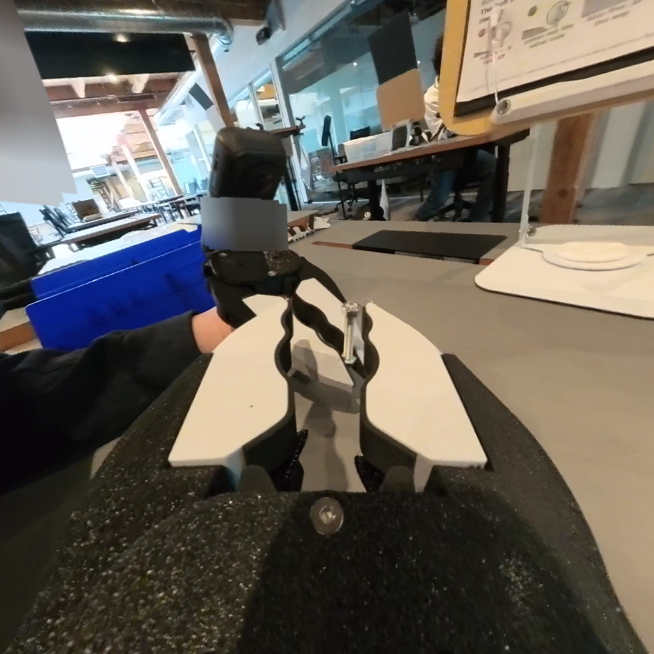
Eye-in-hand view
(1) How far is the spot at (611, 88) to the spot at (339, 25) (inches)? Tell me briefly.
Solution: It comes to 212 in.
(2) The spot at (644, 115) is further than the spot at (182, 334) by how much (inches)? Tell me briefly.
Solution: Close to 80 in.
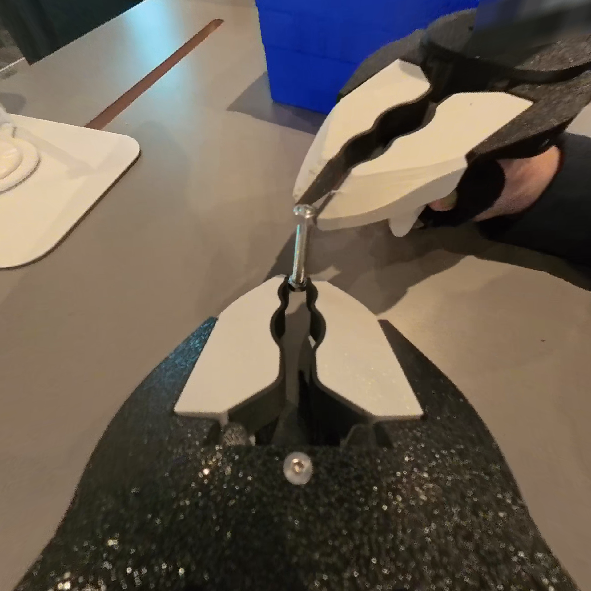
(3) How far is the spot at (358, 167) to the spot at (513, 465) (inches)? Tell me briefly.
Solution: It comes to 7 in.
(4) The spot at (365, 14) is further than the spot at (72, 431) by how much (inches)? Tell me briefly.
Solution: Close to 3 in.
